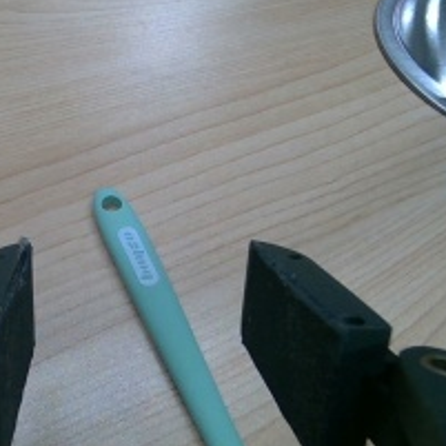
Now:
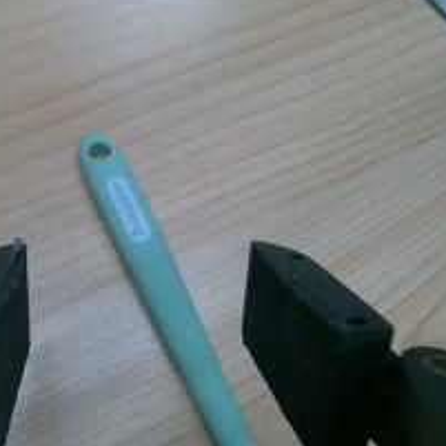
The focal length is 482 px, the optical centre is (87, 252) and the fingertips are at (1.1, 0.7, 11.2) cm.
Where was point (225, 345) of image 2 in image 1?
[227, 381]
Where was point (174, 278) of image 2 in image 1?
[179, 318]
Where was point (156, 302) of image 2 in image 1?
[163, 340]
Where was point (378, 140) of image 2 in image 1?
[361, 199]
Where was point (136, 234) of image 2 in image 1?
[145, 278]
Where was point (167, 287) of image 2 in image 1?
[173, 326]
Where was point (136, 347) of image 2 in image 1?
[145, 382]
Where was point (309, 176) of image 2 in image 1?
[300, 229]
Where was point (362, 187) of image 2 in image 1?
[348, 240]
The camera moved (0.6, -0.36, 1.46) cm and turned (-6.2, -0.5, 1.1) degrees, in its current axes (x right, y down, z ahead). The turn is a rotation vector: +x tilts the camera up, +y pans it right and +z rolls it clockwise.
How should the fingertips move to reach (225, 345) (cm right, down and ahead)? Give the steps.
Same point in image 1: (227, 381)
Lens distortion: small
Corrected for the turn = (227, 381) rotated by (6.2, 0.5, -1.1) degrees = (230, 324)
Parallax in y = 324 - 345 = -21 px
Pixels from centre = 324 - 252 = 72 px
Depth = (focal length × move down - pixels from centre × move ahead) / parallax = (482 × (-0.36) - 72 × 1.46) / (-21) = (-173.52 - 105.12) / (-21) = -278.64 / (-21) = 13.3 cm
Right of the camera = (x - centre x) × depth / focal length = (225 - 87) × 13.3 / 482 = 3.8 cm
Down from the camera = (y - centre y) × depth / focal length = (345 - 252) × 13.3 / 482 = 2.6 cm
Offset = (right, down, depth) - fingertips = (3.8, 2.6, 13.3) - (1.1, 0.7, 11.2) = (2.7, 1.9, 2.1) cm
Between the fingers? no
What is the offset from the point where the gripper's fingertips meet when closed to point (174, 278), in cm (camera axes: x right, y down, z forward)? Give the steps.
Same point in image 1: (179, 318)
Lens distortion: small
Corrected for the turn = (179, 318) rotated by (6.2, 0.5, -1.1) degrees = (183, 264)
Parallax in y = 264 - 278 = -14 px
Pixels from centre = 264 - 252 = 12 px
Depth = (focal length × move down - pixels from centre × move ahead) / parallax = (482 × (-0.36) - 12 × 1.46) / (-14) = (-173.52 - 17.52) / (-14) = -191.04 / (-14) = 13.6 cm
Right of the camera = (x - centre x) × depth / focal length = (174 - 87) × 13.6 / 482 = 2.5 cm
Down from the camera = (y - centre y) × depth / focal length = (278 - 252) × 13.6 / 482 = 0.7 cm
Offset = (right, down, depth) - fingertips = (2.5, 0.7, 13.6) - (1.1, 0.7, 11.2) = (1.4, 0.0, 2.4) cm
Between the fingers? no
